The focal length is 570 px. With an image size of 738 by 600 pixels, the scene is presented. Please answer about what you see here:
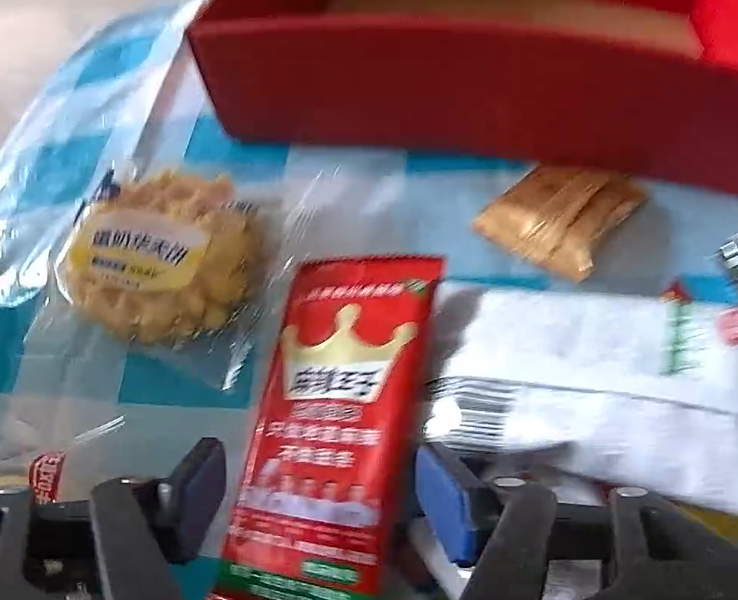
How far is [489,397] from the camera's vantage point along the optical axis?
0.545 feet

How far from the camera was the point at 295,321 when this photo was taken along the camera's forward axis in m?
0.20

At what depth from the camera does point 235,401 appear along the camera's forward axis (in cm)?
20.4

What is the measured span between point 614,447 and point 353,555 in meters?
0.08

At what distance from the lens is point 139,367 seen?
0.706 feet

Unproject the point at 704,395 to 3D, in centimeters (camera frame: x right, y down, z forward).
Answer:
(9.4, 2.5, 13.7)

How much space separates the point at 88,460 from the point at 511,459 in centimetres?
15.6

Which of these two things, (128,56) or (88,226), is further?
(128,56)

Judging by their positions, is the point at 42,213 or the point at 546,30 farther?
the point at 42,213

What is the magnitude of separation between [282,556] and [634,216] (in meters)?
0.20

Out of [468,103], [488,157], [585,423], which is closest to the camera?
[585,423]

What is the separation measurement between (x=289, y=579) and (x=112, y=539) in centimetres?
9.4

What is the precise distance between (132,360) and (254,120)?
0.13 m

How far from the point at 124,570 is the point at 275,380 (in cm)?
12.7

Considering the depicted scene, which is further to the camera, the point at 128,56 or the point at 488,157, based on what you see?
the point at 128,56

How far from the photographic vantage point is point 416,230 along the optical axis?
237mm

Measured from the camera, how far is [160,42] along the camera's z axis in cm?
34.3

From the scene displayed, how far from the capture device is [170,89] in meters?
0.31

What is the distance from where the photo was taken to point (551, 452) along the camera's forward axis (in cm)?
14.7

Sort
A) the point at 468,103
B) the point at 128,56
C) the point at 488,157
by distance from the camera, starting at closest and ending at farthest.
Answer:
the point at 468,103, the point at 488,157, the point at 128,56

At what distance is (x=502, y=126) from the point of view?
0.772ft

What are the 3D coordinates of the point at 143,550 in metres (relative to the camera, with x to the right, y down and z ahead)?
(-0.030, 0.034, 0.068)

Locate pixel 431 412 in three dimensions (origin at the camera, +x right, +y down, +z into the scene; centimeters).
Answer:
(1.9, 3.4, 17.0)
